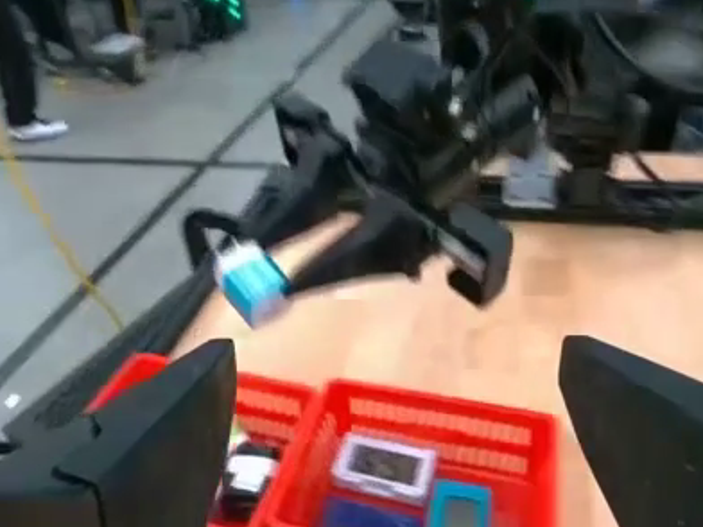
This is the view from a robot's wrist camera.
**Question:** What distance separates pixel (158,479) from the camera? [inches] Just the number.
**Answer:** 2.9

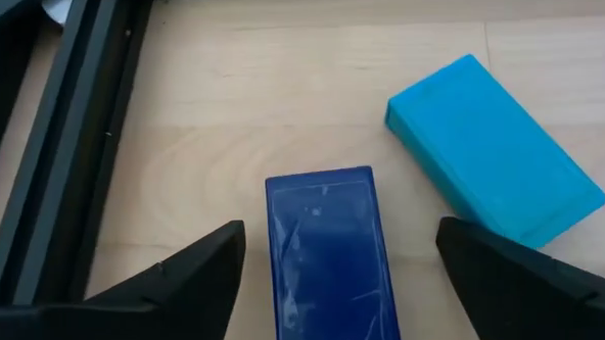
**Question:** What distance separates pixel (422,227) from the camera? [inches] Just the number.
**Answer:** 4.3

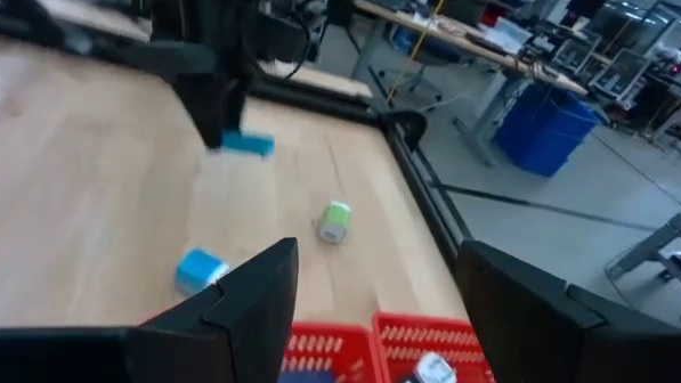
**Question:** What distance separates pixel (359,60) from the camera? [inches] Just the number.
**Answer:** 100.0

